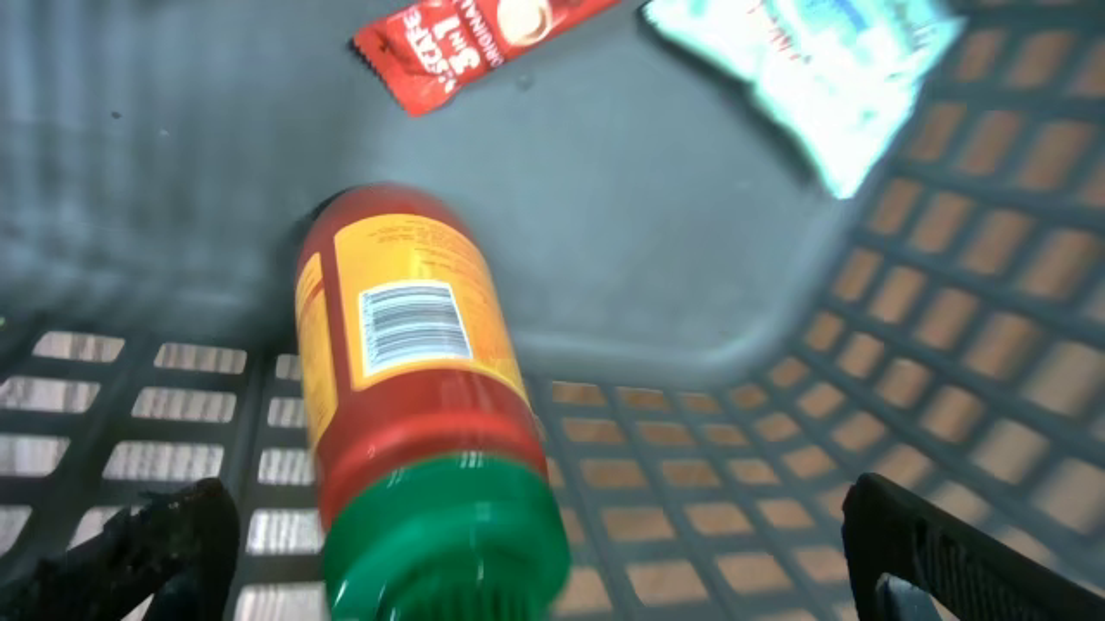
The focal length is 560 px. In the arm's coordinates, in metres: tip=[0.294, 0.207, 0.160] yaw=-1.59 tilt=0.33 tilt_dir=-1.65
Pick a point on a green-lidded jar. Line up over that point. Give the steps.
Green-lidded jar: at (446, 551)
Where the gripper would land: (429, 234)
Error right in the picture ≈ -0.017 m (measured in the arm's xy plane; from this camera angle, the point appears right of the landing spot)
Error up in the picture ≈ -0.005 m
Picture right, in the arm's axes = (cos(yaw), sin(yaw)) = (cos(-1.59), sin(-1.59)) = (-0.019, -1.000)
Picture up, in the arm's axes = (-sin(yaw), cos(yaw)) = (1.000, -0.019)
Move = error right × picture right + error up × picture up = -0.017 × (-0.019, -1.000) + (-0.005) × (1.000, -0.019) = (-0.005, 0.017) m
New position = tip + move = (0.294, 0.207) + (-0.005, 0.017) = (0.289, 0.224) m
Length of the move = √((-0.005)² + 0.017²) = 0.018 m
Lined up to begin with (within 0.02 m)? 0.018 < 0.02, so yes
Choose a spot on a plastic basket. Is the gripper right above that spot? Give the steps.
Plastic basket: at (910, 370)
Where the gripper would land: (429, 234)
Error right in the picture ≈ 0.190 m
Error up in the picture ≈ -0.056 m
Picture right, in the arm's axes = (cos(yaw), sin(yaw)) = (cos(-1.59), sin(-1.59)) = (-0.019, -1.000)
Picture up, in the arm's axes = (-sin(yaw), cos(yaw)) = (1.000, -0.019)
Move = error right × picture right + error up × picture up = 0.190 × (-0.019, -1.000) + (-0.056) × (1.000, -0.019) = (-0.060, -0.189) m
New position = tip + move = (0.294, 0.207) + (-0.060, -0.189) = (0.234, 0.018) m
Length of the move = √((-0.060)² + (-0.189)²) = 0.198 m
Lined up (within 0.02 m)? 0.198 ≥ 0.02, so no
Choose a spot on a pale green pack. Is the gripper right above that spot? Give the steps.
Pale green pack: at (834, 59)
Where the gripper would land: (429, 234)
Error right in the picture ≈ 0.155 m
Error up in the picture ≈ 0.064 m
Picture right, in the arm's axes = (cos(yaw), sin(yaw)) = (cos(-1.59), sin(-1.59)) = (-0.019, -1.000)
Picture up, in the arm's axes = (-sin(yaw), cos(yaw)) = (1.000, -0.019)
Move = error right × picture right + error up × picture up = 0.155 × (-0.019, -1.000) + 0.064 × (1.000, -0.019) = (0.061, -0.156) m
New position = tip + move = (0.294, 0.207) + (0.061, -0.156) = (0.355, 0.051) m
Length of the move = √(0.061² + (-0.156)²) = 0.168 m
Lined up (within 0.02 m)? 0.168 ≥ 0.02, so no
